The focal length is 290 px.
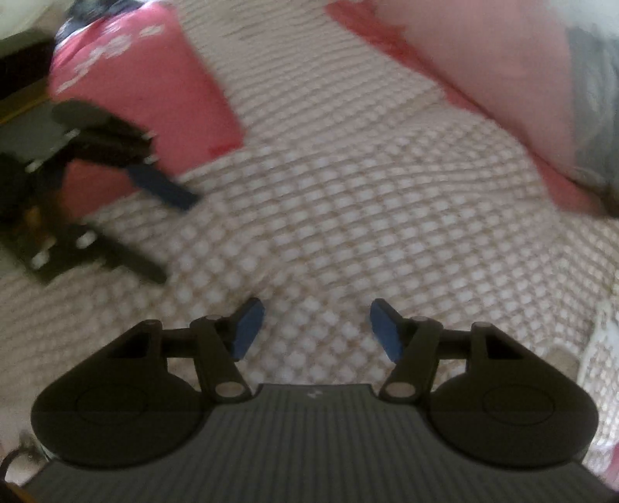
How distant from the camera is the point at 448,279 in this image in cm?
15.5

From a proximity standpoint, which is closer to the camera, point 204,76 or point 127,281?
point 127,281

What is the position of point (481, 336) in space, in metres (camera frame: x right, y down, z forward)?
(0.055, 0.030, 0.082)

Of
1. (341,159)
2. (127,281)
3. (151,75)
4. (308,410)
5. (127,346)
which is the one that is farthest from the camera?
(151,75)

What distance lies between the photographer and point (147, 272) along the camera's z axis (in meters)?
0.145

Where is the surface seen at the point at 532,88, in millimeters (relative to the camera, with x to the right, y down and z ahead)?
(150, -110, 136)

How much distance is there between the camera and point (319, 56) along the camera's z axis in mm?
232

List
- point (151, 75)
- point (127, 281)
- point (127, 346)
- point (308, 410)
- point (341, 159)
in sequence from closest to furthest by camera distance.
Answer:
point (308, 410) < point (127, 346) < point (127, 281) < point (341, 159) < point (151, 75)

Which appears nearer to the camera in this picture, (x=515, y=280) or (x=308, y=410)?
(x=308, y=410)

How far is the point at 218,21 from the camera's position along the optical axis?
0.266 m

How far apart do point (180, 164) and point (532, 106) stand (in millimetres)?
259

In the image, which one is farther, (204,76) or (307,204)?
(204,76)

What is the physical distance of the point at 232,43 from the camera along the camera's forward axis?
0.248 meters

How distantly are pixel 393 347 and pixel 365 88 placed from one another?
202 mm

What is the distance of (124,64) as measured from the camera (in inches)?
9.15

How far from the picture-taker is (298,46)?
240mm

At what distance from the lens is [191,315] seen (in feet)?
0.477

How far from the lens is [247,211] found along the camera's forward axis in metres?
0.167

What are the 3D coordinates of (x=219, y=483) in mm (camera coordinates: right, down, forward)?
(-15, 37, 32)

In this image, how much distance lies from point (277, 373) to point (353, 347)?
42mm

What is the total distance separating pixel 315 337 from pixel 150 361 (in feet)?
0.309

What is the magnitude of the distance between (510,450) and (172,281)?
167 mm

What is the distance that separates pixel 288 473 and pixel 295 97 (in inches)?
9.01
